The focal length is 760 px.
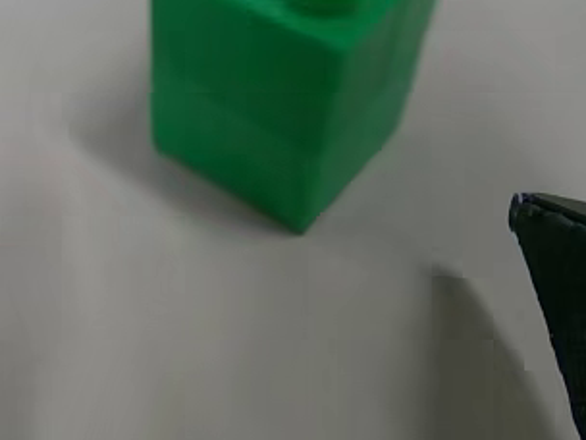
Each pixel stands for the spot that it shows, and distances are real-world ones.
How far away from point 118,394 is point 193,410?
1.2 cm

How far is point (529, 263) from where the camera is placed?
0.342 ft

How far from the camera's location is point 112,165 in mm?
142

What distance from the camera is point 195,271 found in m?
0.129

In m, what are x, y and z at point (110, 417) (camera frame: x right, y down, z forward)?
(-0.027, 0.029, 0.111)

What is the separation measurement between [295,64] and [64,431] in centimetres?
6.3

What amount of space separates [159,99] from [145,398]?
49mm

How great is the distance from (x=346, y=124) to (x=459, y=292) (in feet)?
0.113

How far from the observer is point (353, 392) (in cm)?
11.7

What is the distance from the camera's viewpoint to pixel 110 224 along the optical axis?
13.3cm

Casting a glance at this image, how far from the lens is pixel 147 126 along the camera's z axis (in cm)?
14.8

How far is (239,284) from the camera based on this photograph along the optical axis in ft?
0.418

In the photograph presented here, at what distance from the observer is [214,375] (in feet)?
0.383

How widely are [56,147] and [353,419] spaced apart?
75 mm

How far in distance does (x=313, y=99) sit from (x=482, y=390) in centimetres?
5.0

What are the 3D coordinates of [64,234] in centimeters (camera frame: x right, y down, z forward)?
(-4.0, 0.3, 13.0)

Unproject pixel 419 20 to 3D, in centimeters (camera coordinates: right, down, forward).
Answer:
(2.0, -3.2, 12.5)

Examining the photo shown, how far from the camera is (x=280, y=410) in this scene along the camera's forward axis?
4.50 inches
